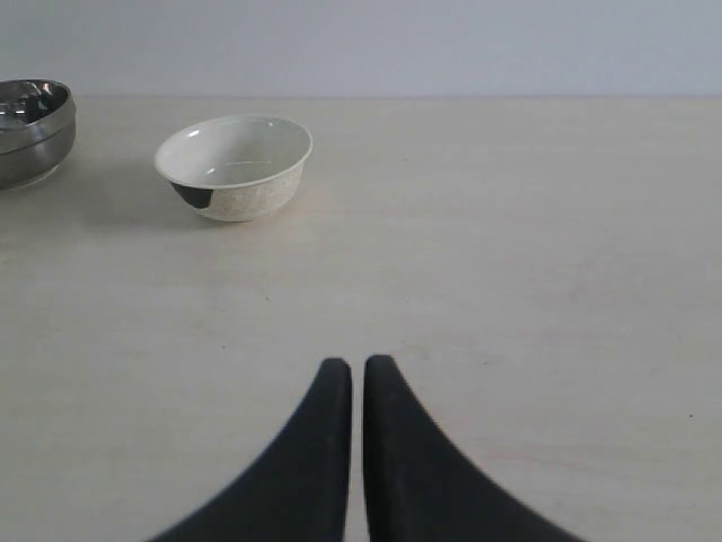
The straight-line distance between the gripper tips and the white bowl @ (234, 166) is 41.3 centimetres.
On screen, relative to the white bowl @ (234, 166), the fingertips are lower.
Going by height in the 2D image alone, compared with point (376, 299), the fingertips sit lower.
